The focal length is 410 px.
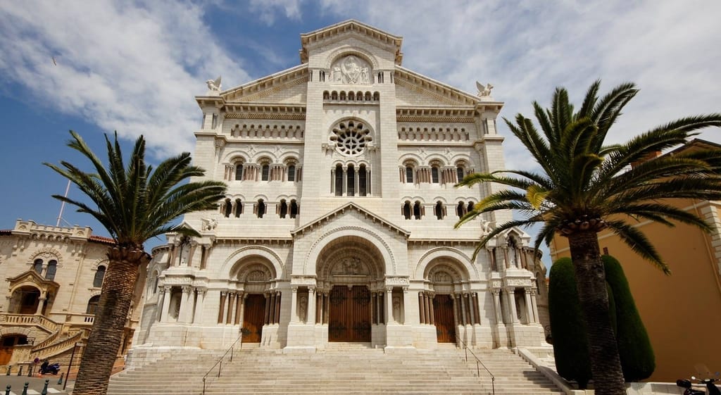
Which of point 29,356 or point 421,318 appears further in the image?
point 29,356

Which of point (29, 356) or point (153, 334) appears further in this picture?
point (29, 356)

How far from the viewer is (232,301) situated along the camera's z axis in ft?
82.0

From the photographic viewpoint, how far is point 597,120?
14.3 metres

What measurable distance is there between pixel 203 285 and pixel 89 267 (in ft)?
72.2

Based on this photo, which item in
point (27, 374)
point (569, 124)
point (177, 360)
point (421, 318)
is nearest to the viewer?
point (569, 124)

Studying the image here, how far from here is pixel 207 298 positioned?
24.6 meters

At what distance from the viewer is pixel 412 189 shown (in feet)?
93.4

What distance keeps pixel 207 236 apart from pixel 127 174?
32.4 ft

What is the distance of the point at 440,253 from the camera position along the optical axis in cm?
2584

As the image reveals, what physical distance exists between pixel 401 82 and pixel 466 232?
40.9 feet

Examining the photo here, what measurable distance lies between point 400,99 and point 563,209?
1956 cm

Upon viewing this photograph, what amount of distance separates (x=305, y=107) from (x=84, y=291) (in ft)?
90.7

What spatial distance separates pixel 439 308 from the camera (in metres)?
25.9

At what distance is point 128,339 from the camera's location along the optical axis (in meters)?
38.5

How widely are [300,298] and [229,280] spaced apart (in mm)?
4622

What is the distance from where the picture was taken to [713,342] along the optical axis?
19.9 m

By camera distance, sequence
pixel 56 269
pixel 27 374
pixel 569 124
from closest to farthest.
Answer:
1. pixel 569 124
2. pixel 27 374
3. pixel 56 269

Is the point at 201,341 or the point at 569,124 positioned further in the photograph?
the point at 201,341

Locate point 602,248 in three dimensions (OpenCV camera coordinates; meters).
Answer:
(16.31, 3.47, 27.97)

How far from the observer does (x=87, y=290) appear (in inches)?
1515

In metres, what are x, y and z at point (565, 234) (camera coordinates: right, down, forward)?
(6.77, 1.21, 13.67)

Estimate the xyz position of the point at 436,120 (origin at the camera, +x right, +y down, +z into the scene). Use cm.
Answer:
(556, -563, 3045)
